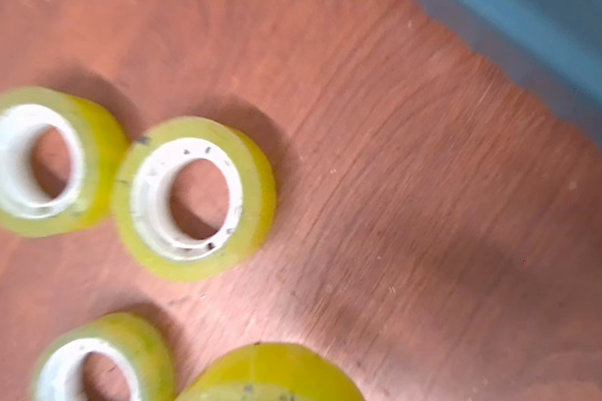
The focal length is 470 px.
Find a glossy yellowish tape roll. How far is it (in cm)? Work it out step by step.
Location: (182, 258)
Edge pixels: (159, 124), (227, 268)
Apparent size = √((227 − 159)² + (268 − 124)²) = 159 px
Physical size ≈ 4.6 cm
Depth = focal length × physical size / apparent size = 470 × 4.6 / 159 = 13.6 cm
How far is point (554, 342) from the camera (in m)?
0.148
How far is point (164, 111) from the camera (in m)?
0.161
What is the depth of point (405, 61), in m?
0.151
